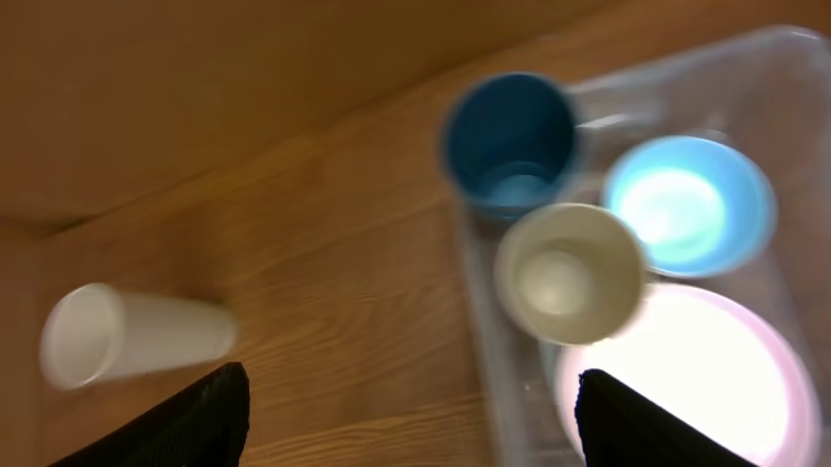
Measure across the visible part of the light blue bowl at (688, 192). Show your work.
True size ~ 12.4 cm
Edge pixels: (646, 142), (741, 264)
Size in the image = sqrt((741 - 646)**2 + (264 - 142)**2) = 155 px
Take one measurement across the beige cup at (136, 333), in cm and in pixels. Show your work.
True size ~ 8.0 cm
Edge pixels: (128, 292), (144, 373)
Size in the image = sqrt((144 - 128)**2 + (373 - 292)**2) = 83 px
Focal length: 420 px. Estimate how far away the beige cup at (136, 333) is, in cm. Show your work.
Depth = focal length * true size / size in the image = 420 * 8.0 / 83 = 40.5 cm
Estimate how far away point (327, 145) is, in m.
0.557
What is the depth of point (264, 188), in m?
0.573
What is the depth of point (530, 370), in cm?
42.4
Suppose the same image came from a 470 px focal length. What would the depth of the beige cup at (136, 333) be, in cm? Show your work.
Depth = focal length * true size / size in the image = 470 * 8.0 / 83 = 45.3 cm
